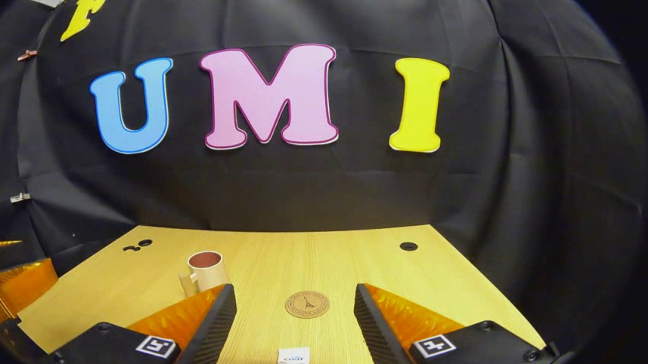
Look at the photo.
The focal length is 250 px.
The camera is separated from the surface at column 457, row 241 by 76.9 cm.
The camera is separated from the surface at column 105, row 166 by 58.4 cm.
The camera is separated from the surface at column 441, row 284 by 45.6 cm.
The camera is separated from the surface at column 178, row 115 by 56.5 cm.
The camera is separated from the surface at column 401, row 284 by 47.7 cm.
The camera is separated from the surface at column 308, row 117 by 60.9 cm.
